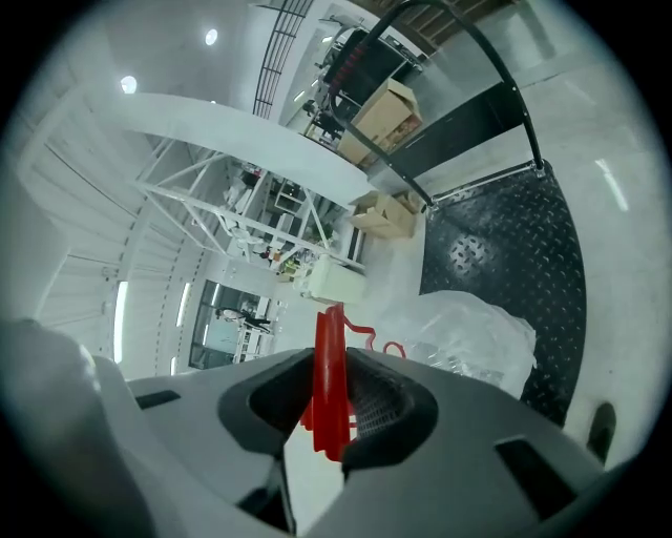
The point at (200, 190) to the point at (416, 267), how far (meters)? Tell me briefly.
I get 1.580 m.
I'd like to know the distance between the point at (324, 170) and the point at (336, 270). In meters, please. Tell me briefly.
It's about 0.723 m.
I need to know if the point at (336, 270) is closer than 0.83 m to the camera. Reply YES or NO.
NO
